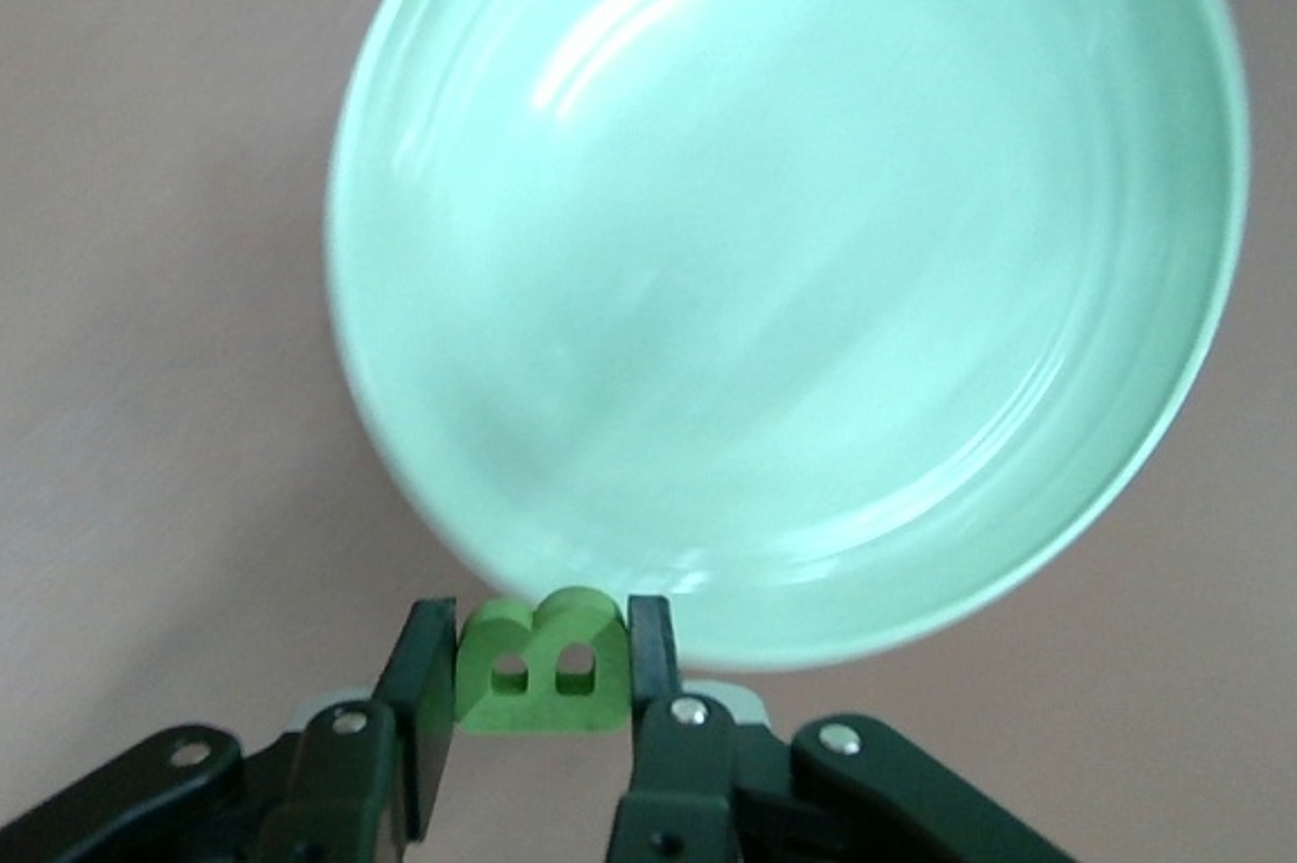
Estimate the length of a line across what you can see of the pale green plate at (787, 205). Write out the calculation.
Physical size ≈ 19.6 cm
Edges: (329, 225), (1241, 225)
Size in pixels = 1241 - 329 = 912 px
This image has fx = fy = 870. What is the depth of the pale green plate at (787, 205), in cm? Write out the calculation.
Depth = focal length · physical size / size in pixels = 870 · 19.6 / 912 = 18.7 cm
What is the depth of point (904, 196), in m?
0.207
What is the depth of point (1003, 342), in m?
0.217
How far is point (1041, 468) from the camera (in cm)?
21.6
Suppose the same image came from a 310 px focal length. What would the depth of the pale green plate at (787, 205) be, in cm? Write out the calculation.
Depth = focal length · physical size / size in pixels = 310 · 19.6 / 912 = 6.7 cm
